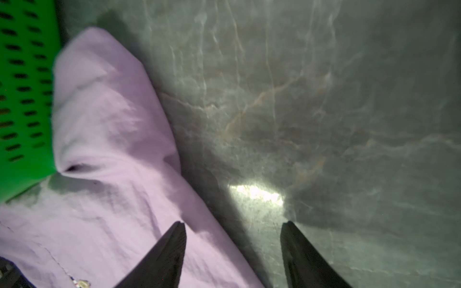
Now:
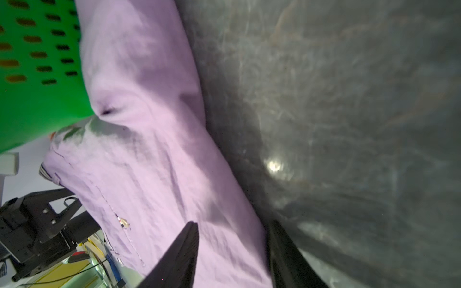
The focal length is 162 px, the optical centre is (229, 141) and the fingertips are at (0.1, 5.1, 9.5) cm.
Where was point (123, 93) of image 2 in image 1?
[107, 157]
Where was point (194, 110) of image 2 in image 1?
[175, 167]
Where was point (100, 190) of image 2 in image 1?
[50, 252]
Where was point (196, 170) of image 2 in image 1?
[178, 212]
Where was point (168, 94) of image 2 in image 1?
[154, 159]
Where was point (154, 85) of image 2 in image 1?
[143, 153]
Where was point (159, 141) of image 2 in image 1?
[137, 191]
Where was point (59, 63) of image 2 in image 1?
[28, 139]
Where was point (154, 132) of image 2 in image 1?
[132, 183]
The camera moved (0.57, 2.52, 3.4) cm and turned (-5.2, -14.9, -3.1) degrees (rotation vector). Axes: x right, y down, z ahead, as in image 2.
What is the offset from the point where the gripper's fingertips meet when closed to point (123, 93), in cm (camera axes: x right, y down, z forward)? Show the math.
Match in image 1: (107, 157)
Lens distortion: small
Corrected for the turn = (107, 157) rotated by (5.2, 14.9, 3.1) degrees = (163, 136)
Shift in y = 136 - 93 = 43 px
Pixels from centre = 136 - 141 = -5 px
Depth = (focal length * move down - pixels from centre * move ahead) / shift = (162 * 2.52 - (-5) * 3.4) / 43 = (408.24 - (-17)) / 43 = 425.24 / 43 = 9.9 cm
Right of the camera = (x - centre x) * depth / focal length = (123 - 229) * 9.9 / 162 = -6.5 cm
Down from the camera = (y - centre y) * depth / focal length = (93 - 141) * 9.9 / 162 = -2.9 cm
From the fingertips = (right, down, depth) - fingertips = (-6.5, -2.9, 9.9) - (0.1, 5.1, 9.5) = (-6.6, -8.0, 0.4) cm
Between the fingers? no
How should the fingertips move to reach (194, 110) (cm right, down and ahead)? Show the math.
Match in image 1: (175, 167)
Lens distortion: small, but non-square pixels can throw off triangulation
Depth by eye ≈ 8.8 cm
Right of the camera = (x - centre x) * depth / focal length = (194 - 229) * 8.8 / 162 = -1.9 cm
Down from the camera = (y - centre y) * depth / focal length = (110 - 141) * 8.8 / 162 = -1.7 cm
From the fingertips = (right, down, depth) - fingertips = (-1.9, -1.7, 8.8) - (0.1, 5.1, 9.5) = (-2.0, -6.8, -0.7) cm
Between the fingers? no
